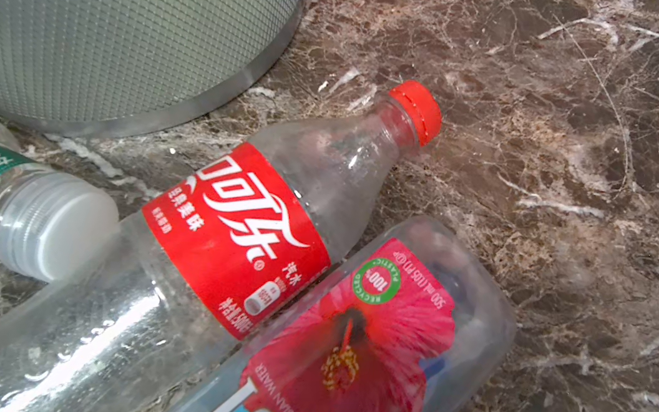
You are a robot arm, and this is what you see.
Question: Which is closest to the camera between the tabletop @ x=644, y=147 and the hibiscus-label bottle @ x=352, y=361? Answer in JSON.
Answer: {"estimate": "hibiscus-label bottle"}

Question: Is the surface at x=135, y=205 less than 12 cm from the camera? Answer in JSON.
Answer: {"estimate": false}

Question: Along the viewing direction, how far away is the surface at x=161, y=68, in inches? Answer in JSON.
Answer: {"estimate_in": 8.5}

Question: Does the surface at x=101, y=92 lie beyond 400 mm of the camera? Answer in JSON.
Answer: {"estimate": false}

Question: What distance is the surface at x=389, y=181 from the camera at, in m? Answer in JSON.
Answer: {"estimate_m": 0.228}

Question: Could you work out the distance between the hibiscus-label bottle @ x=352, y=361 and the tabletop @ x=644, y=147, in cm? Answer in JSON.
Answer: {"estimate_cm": 22.0}

